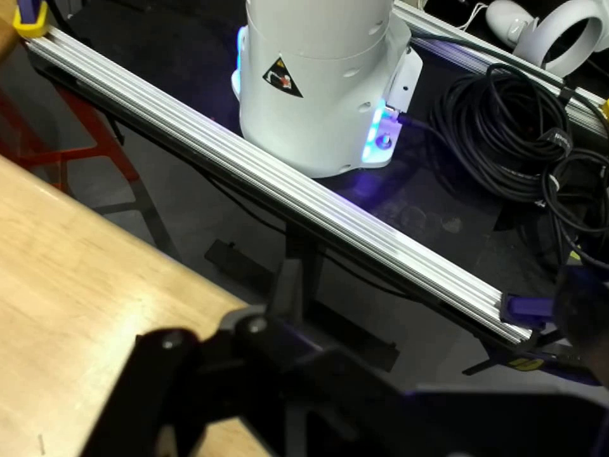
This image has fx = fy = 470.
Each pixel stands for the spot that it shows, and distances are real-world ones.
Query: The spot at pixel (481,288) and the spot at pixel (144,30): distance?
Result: 450 mm.
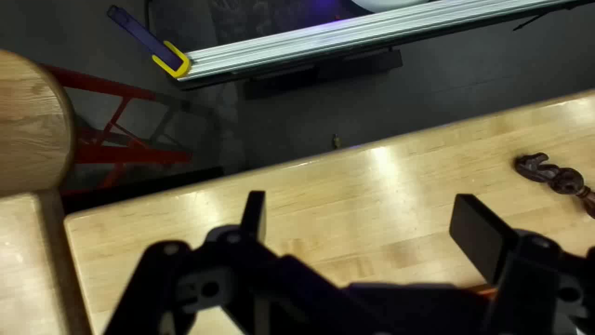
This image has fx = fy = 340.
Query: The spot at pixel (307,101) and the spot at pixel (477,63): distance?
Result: 660 mm.
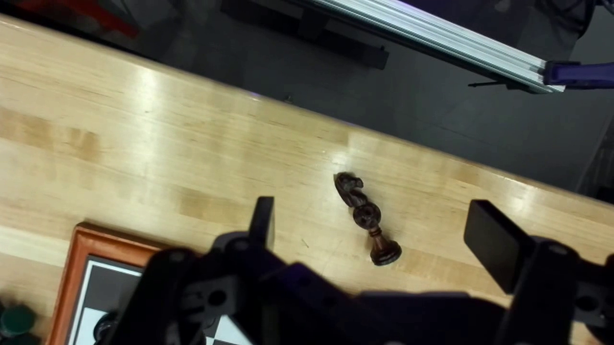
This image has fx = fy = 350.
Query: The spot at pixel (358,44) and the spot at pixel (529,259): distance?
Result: 1198 mm.
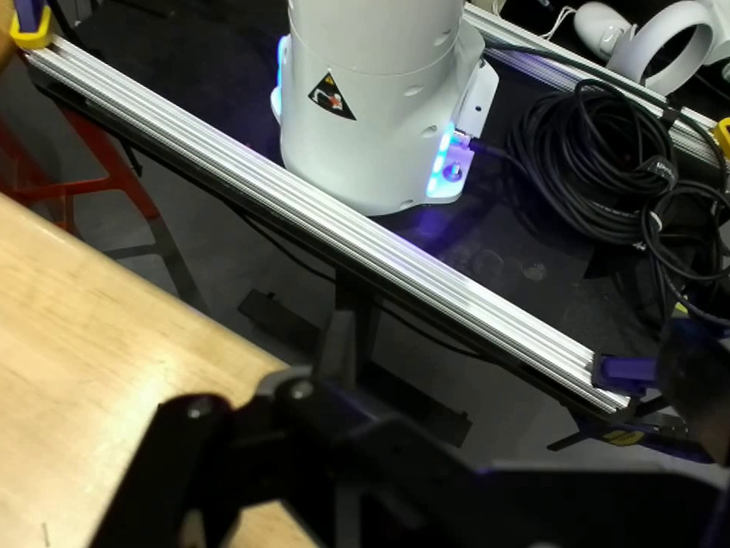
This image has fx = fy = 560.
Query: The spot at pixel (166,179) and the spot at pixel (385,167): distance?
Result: 1223 mm.
